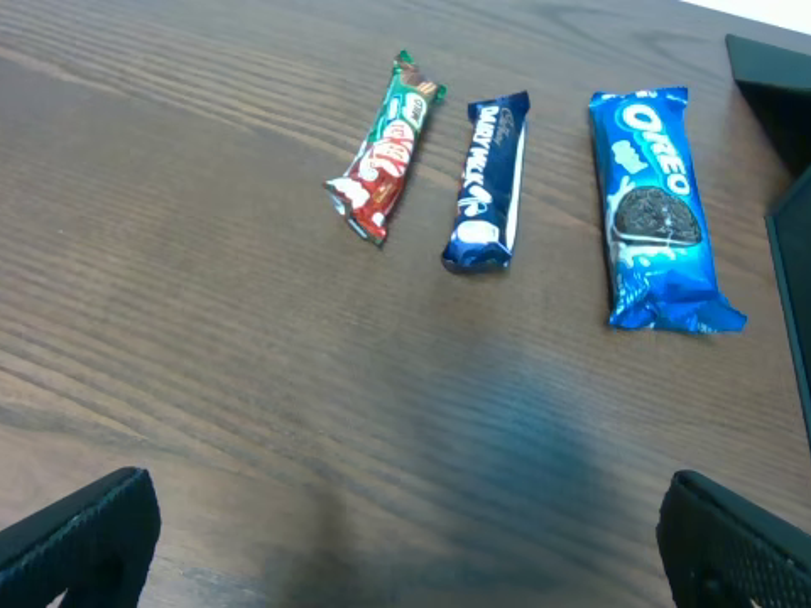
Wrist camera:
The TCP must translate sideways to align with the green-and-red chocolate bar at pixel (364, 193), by 2 centimetres to the left.
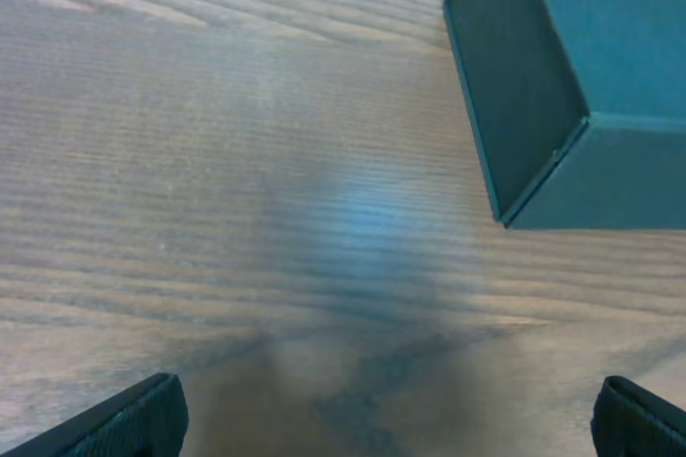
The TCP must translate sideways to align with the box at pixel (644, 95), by 10 centimetres to the right.
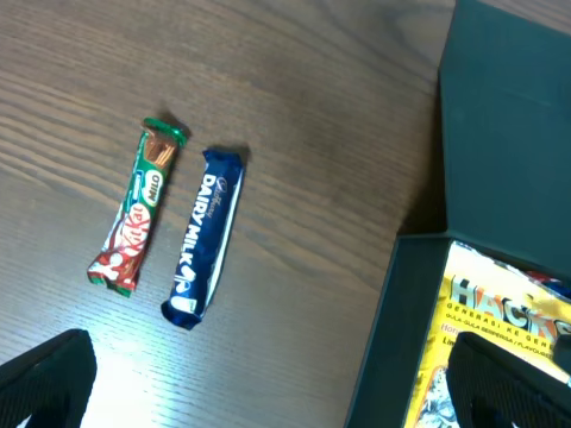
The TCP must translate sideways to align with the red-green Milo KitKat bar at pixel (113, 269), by 12 centimetres to the left.
